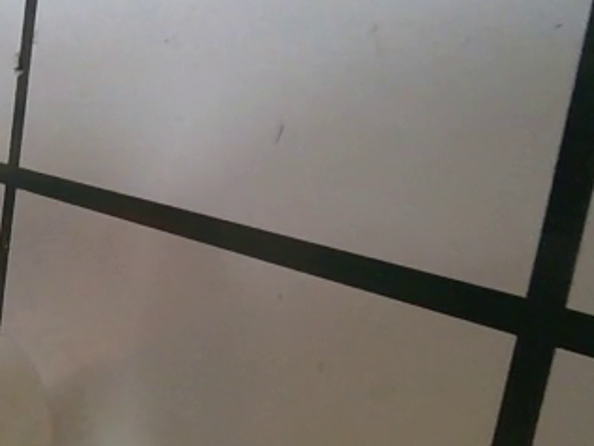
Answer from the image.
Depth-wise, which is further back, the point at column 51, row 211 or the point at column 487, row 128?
The point at column 51, row 211.

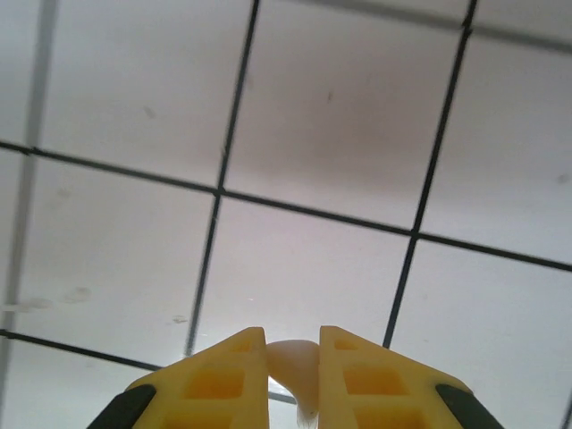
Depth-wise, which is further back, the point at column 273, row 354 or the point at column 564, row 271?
The point at column 564, row 271.

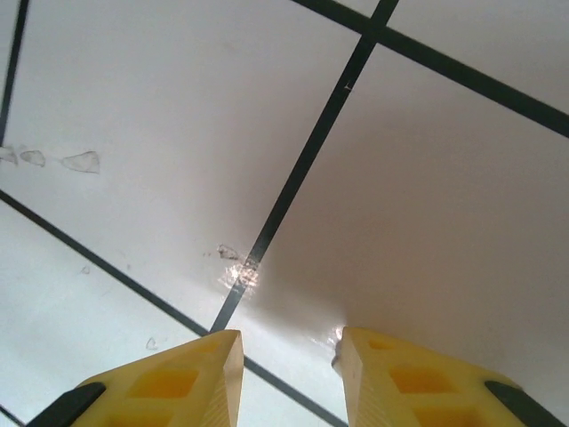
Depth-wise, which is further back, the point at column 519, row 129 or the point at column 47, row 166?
The point at column 47, row 166.

